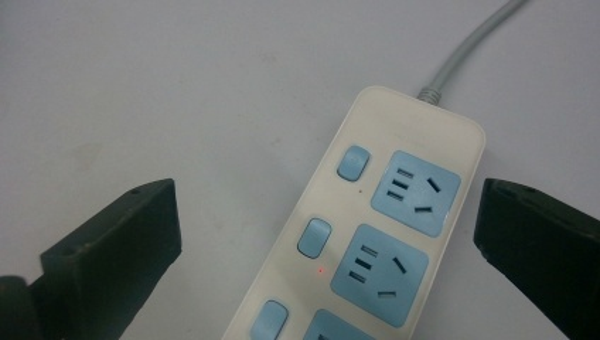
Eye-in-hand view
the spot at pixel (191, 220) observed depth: 18 centimeters
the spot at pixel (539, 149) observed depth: 18 centimeters
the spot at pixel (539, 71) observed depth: 19 centimeters
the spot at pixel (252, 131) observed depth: 20 centimeters
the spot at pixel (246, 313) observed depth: 14 centimeters
